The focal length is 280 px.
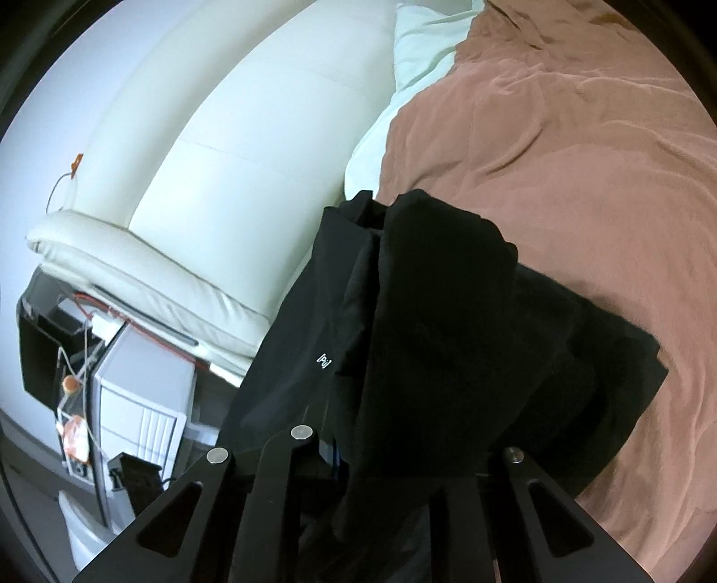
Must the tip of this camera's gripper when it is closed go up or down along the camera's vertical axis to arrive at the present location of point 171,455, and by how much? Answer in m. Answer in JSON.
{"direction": "down", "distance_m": 0.229}

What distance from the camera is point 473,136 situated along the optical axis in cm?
23.9

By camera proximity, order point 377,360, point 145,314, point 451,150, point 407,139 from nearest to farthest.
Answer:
point 377,360, point 451,150, point 407,139, point 145,314

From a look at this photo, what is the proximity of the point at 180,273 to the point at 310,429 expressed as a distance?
1.620 feet

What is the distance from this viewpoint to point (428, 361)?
73mm

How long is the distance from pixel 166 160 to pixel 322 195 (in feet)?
1.09

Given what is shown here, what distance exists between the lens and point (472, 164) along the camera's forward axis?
251 mm

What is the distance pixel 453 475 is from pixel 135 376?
0.49 metres

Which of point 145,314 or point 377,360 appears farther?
point 145,314

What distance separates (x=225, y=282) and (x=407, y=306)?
48.6 centimetres

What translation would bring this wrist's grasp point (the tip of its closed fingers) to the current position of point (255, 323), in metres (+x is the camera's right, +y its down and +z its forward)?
(-0.212, -0.008, 0.380)

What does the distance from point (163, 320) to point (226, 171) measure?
31.0 cm

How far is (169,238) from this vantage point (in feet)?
1.36

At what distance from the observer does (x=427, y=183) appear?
31.7 cm

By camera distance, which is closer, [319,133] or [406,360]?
[406,360]

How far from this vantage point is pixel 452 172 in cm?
27.8

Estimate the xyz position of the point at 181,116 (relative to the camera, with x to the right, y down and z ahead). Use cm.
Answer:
(-36.4, -38.3, 36.1)

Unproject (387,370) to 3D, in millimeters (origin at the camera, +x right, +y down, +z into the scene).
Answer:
(6, 16, 71)

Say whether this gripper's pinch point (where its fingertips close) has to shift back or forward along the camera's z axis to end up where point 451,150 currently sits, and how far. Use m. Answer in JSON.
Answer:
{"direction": "forward", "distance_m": 0.132}

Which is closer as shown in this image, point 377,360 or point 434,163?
point 377,360

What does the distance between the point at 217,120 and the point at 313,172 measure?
0.749ft

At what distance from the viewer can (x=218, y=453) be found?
68mm

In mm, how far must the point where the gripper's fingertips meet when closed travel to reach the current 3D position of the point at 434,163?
277

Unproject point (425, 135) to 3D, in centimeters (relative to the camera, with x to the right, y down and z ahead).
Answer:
(7.4, -20.7, 28.0)

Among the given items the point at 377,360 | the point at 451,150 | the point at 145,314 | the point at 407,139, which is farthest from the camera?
the point at 145,314

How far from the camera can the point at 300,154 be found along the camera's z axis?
0.45 m

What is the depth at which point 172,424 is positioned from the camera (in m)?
0.35
